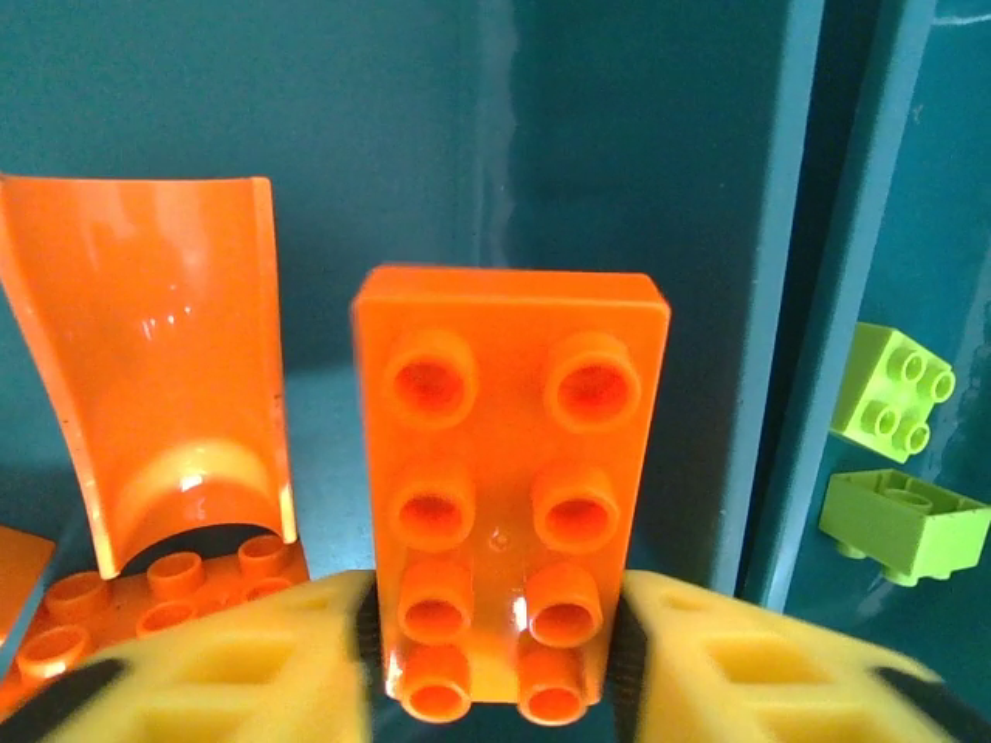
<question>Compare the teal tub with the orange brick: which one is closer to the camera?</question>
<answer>Looking at the teal tub and the orange brick, the camera sits closer to the orange brick.</answer>
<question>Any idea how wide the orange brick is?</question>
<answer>The span of the orange brick from edge to edge is 3.2 cm.</answer>
